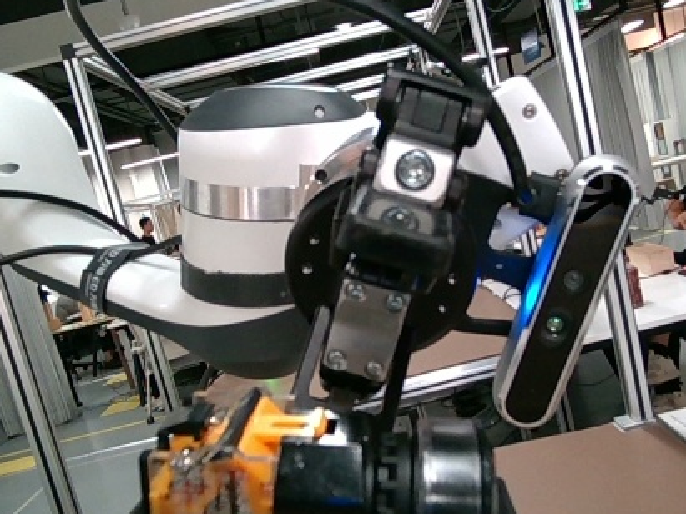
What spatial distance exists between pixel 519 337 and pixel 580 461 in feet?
3.499

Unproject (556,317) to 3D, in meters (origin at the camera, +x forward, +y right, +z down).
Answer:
(0.235, 0.079, 0.023)

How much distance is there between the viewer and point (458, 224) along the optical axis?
0.194 metres

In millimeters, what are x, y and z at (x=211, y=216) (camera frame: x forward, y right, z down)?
(319, -64, -20)

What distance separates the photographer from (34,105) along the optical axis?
45.9 cm

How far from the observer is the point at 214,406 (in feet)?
0.455

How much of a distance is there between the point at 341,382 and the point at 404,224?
0.056 metres

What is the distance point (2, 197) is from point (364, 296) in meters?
0.323

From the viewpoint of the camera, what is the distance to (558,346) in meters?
0.238

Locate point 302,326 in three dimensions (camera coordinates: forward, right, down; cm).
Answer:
(33.4, -2.0, 3.6)

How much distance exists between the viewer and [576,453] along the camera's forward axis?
1.217 meters

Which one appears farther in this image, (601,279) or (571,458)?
(571,458)

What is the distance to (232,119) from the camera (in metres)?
0.306

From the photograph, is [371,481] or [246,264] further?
[246,264]

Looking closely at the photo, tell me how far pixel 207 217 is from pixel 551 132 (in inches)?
6.55

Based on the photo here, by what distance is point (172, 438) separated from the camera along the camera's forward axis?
0.417ft

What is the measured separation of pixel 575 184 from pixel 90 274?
288 mm

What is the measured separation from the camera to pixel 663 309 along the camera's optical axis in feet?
6.843

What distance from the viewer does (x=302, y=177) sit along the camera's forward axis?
29.9cm

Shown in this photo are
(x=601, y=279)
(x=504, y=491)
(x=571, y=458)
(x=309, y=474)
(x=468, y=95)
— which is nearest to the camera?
(x=309, y=474)

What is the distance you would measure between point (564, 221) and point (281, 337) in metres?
0.168

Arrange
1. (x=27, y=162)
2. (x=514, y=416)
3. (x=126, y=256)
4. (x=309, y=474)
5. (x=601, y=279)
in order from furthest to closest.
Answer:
(x=27, y=162), (x=126, y=256), (x=514, y=416), (x=601, y=279), (x=309, y=474)
